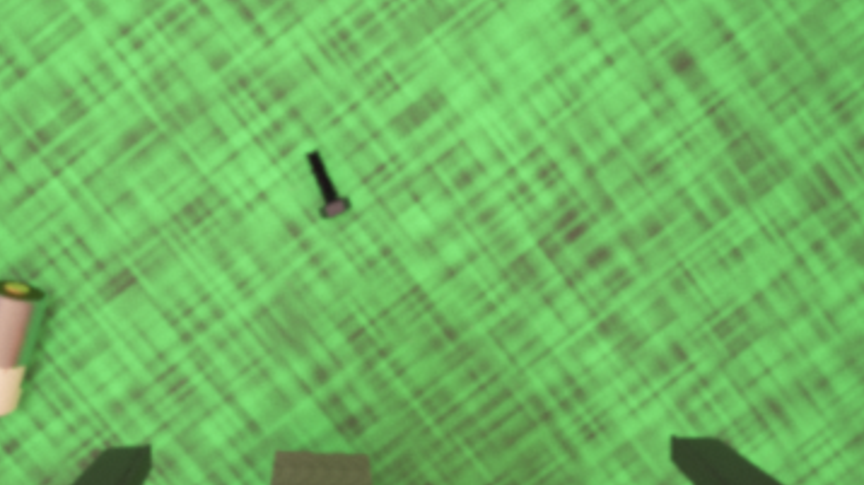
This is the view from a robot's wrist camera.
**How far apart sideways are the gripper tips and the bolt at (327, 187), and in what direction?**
19mm to the left

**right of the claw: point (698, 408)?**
yes

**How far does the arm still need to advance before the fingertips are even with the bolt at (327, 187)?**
184mm

